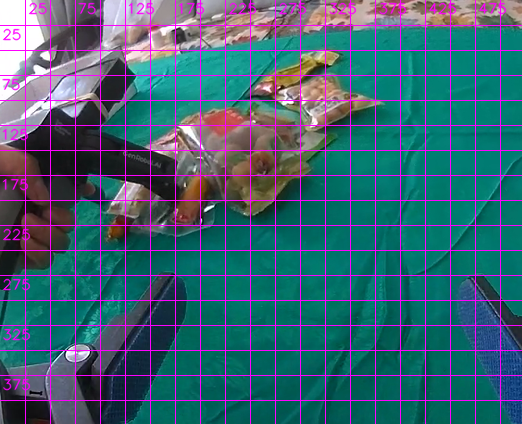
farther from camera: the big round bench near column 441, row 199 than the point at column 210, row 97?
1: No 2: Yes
1: No
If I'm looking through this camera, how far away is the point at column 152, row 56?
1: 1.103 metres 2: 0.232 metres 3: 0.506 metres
1: 1.103 metres
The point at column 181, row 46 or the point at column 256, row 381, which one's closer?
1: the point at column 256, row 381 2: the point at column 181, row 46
1: the point at column 256, row 381
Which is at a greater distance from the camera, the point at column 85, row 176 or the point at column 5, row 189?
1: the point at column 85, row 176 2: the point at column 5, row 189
1: the point at column 85, row 176
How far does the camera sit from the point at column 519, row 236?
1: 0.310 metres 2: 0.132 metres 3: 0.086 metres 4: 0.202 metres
4: 0.202 metres
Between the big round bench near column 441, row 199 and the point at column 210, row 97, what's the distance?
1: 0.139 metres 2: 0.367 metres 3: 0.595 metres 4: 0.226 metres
2: 0.367 metres
